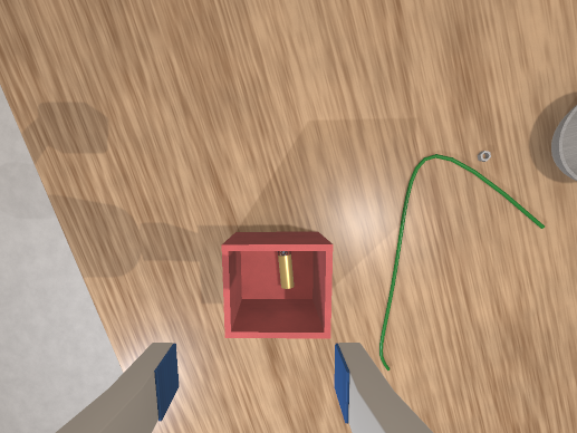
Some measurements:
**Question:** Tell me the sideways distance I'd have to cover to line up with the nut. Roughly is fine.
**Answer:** 9 in to the right

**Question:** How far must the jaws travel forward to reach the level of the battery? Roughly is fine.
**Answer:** 7 in

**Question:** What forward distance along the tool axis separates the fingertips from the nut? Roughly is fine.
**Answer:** 8 in

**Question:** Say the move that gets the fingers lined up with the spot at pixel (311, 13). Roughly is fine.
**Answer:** 2 in to the right / 10 in up

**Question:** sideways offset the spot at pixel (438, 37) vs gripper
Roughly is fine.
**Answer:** 7 in to the right

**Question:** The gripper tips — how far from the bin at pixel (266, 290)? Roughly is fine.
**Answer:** 8 in

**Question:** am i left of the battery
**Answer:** yes

